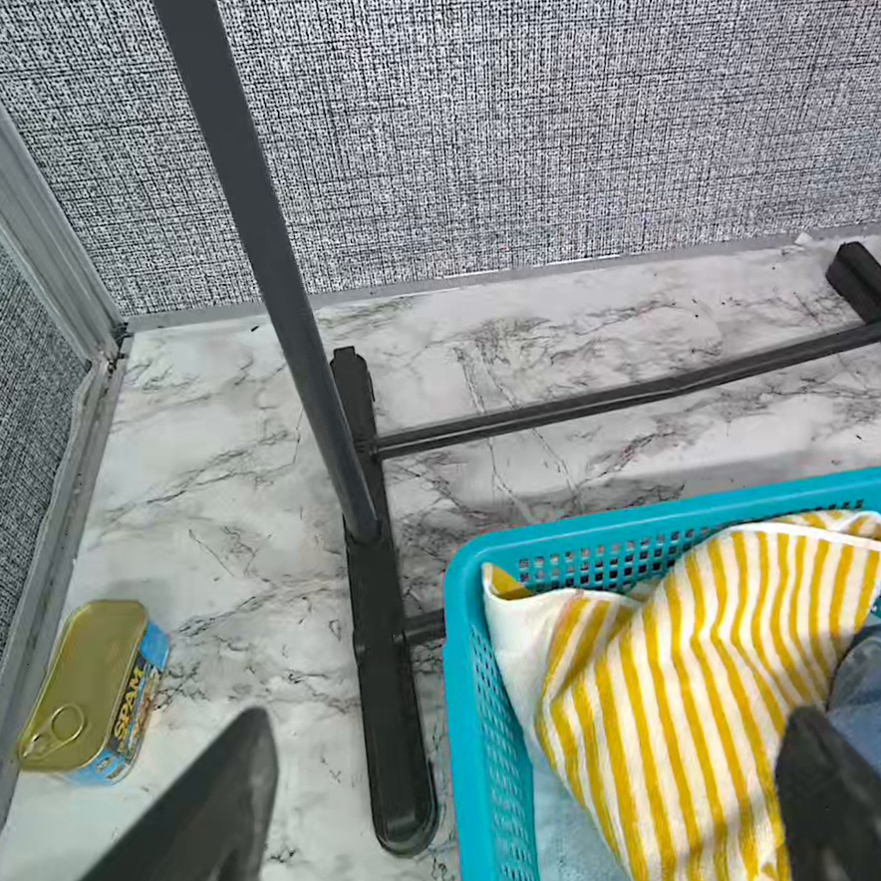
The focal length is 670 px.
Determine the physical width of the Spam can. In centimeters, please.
6.7
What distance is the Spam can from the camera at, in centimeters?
41.2
